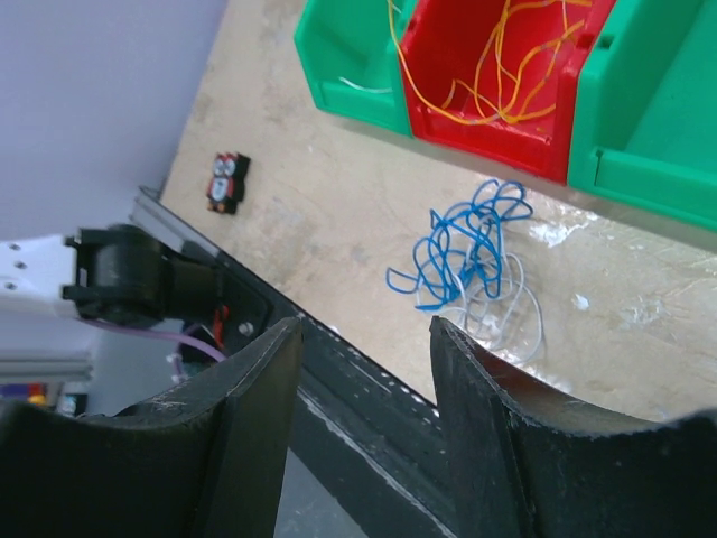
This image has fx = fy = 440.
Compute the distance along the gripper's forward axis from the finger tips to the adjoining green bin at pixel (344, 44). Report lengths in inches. 12.3 in
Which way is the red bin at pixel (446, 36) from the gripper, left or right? Right
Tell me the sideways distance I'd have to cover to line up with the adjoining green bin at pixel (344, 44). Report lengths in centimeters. Left by 1.9 cm
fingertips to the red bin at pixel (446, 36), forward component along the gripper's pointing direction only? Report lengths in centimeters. 22.3 cm
